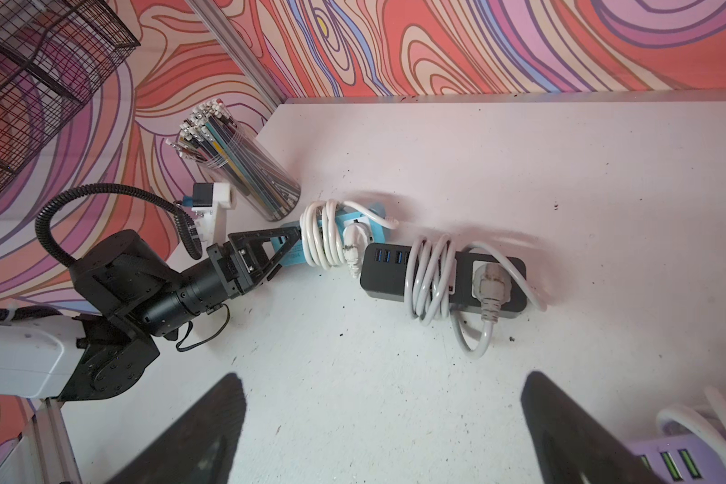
the black strip located at <385, 270> left-right offset from the fingertips (centimeters; count right as positive): +0.2
the purple strip located at <714, 458> vertical alignment error from the tool axis, hand camera (centimeters; positive means up): -9.7
lateral gap from the jaws to the purple strip located at <714, 458> (centimeters; positive means right): +18.2
